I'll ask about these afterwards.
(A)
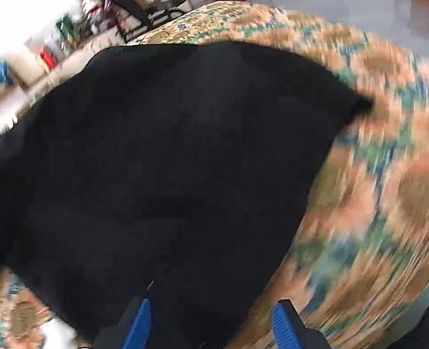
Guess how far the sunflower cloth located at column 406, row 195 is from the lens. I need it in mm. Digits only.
160
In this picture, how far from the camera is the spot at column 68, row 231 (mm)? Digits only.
218
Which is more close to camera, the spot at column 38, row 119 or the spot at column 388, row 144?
spot at column 388, row 144
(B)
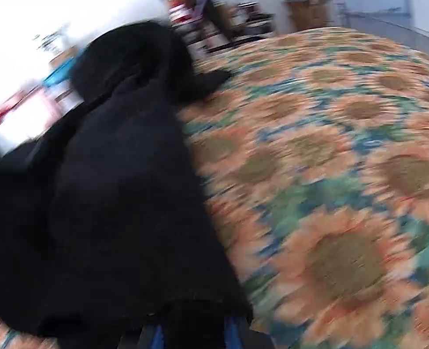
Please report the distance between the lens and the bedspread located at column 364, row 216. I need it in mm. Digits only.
138
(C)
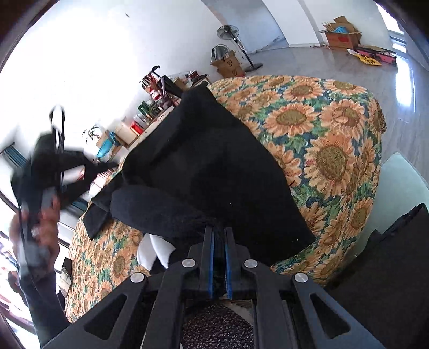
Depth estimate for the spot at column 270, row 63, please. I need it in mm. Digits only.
2166
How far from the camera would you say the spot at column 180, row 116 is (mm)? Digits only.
260
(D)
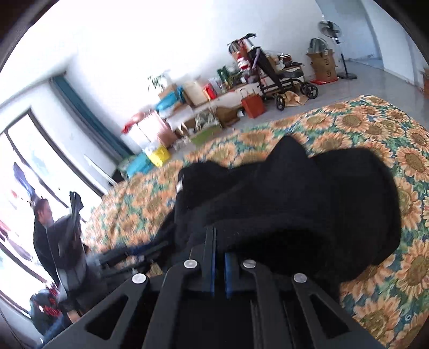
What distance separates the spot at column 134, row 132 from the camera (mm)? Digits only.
2326
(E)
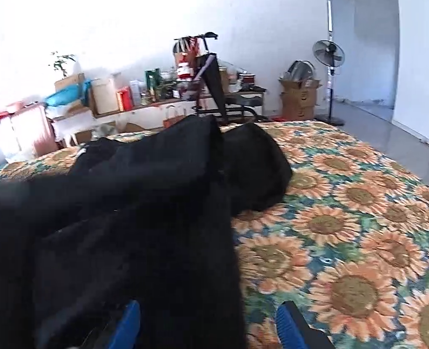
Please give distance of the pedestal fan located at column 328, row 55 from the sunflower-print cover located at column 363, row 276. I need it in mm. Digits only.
3253
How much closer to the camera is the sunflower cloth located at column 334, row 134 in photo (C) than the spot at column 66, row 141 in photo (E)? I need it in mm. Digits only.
1926
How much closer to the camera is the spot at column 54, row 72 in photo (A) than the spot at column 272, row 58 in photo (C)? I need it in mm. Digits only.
683
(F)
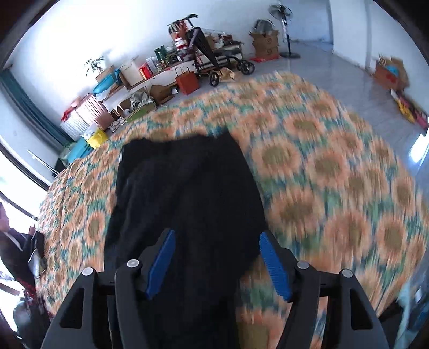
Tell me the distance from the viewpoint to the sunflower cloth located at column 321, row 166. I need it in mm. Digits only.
204
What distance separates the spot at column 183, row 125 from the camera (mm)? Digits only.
346
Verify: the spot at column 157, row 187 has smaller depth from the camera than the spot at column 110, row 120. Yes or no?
yes
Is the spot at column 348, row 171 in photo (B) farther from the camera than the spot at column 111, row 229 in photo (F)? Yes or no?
no
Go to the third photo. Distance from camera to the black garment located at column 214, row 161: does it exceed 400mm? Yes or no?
no
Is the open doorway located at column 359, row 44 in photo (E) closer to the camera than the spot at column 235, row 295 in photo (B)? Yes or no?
no
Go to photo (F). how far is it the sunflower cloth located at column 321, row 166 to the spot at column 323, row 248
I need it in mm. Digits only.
118
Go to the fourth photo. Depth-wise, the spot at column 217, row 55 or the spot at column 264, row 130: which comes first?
spot at column 264, row 130
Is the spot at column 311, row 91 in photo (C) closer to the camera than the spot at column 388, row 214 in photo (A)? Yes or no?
no
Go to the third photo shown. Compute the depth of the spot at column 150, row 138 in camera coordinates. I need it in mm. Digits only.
301
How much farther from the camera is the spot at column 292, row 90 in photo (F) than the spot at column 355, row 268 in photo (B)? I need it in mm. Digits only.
200
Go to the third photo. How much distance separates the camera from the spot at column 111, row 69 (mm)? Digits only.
1714
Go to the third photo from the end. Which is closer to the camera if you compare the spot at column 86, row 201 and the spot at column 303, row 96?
spot at column 303, row 96
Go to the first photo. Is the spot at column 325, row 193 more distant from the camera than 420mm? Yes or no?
no
